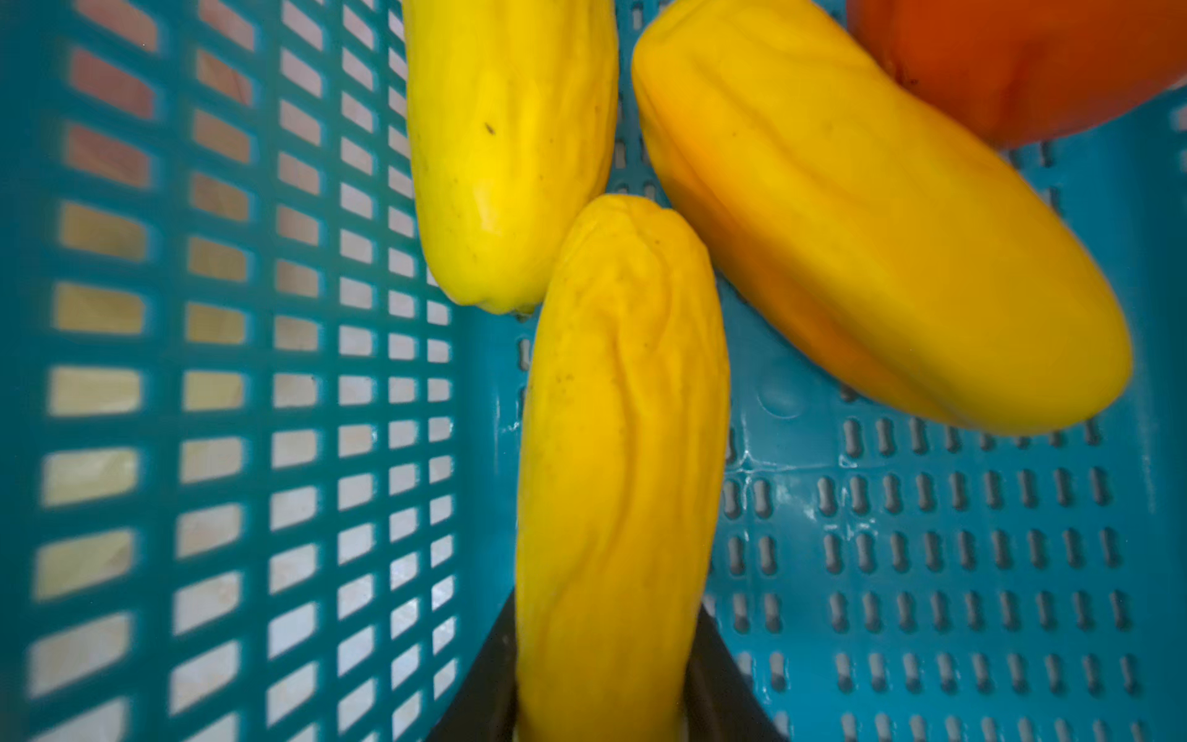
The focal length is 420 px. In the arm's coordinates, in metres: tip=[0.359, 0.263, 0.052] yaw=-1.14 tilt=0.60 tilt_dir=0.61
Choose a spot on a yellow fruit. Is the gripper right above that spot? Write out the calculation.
Yellow fruit: at (867, 222)
Going straight down, the gripper lands at: (597, 597)
Error right in the image: about 0.052 m
Error up in the image: about 0.072 m
Image right, in the arm's axes = (cos(yaw), sin(yaw)) = (cos(-1.14), sin(-1.14)) = (0.418, -0.909)
Image up, in the arm's axes = (-sin(yaw), cos(yaw)) = (0.909, 0.418)
Move = error right * image right + error up * image up = 0.052 * (0.418, -0.909) + 0.072 * (0.909, 0.418) = (0.087, -0.017) m
Target = tip + move = (0.359, 0.263) + (0.087, -0.017) = (0.446, 0.246) m
Distance to move = sqrt(0.087^2 + (-0.017)^2) = 0.089 m
Lined up (within 0.02 m)? 0.089 >= 0.02, so no
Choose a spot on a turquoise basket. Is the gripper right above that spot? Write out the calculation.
Turquoise basket: at (261, 428)
Going straight down, the gripper lands at: (597, 597)
Error right in the image: about -0.060 m
Error up in the image: about 0.035 m
Image right, in the arm's axes = (cos(yaw), sin(yaw)) = (cos(-1.14), sin(-1.14)) = (0.418, -0.909)
Image up, in the arm's axes = (-sin(yaw), cos(yaw)) = (0.909, 0.418)
Move = error right * image right + error up * image up = -0.060 * (0.418, -0.909) + 0.035 * (0.909, 0.418) = (0.007, 0.069) m
Target = tip + move = (0.359, 0.263) + (0.007, 0.069) = (0.366, 0.332) m
Distance to move = sqrt(0.007^2 + 0.069^2) = 0.069 m
Lined up (within 0.02 m)? 0.069 >= 0.02, so no
